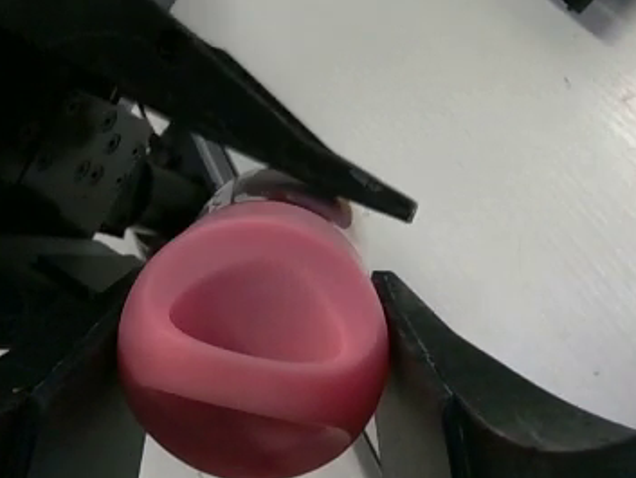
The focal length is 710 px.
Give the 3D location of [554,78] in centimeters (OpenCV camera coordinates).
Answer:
(14.4, -9.8, 43.0)

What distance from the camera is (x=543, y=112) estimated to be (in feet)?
1.41

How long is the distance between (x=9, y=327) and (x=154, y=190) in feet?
1.46

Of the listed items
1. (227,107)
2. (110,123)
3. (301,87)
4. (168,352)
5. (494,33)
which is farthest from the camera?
(301,87)

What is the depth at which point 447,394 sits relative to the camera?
0.279 ft

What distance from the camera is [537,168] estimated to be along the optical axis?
42.6cm

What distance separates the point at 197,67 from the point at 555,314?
1.014ft

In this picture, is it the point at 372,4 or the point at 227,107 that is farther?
the point at 372,4

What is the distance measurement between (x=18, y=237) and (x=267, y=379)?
0.09m

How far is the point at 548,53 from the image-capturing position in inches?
17.18

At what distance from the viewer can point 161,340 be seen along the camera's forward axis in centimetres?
10.2

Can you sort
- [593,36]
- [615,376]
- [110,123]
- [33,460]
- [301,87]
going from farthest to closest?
[301,87]
[593,36]
[615,376]
[110,123]
[33,460]

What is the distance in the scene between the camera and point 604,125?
0.40 metres

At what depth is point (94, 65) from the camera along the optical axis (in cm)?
13.3

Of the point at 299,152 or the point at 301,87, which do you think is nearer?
the point at 299,152

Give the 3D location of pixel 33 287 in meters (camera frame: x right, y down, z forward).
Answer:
(-0.062, 0.010, 0.151)

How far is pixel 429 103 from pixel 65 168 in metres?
0.35

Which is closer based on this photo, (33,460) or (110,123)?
(33,460)

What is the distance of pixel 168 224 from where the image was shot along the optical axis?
0.61m

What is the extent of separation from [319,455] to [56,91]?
0.10 meters

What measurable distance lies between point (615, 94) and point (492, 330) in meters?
0.15

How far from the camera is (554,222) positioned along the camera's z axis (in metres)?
0.41

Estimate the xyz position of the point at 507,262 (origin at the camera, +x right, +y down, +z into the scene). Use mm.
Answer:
(112, 13, 428)
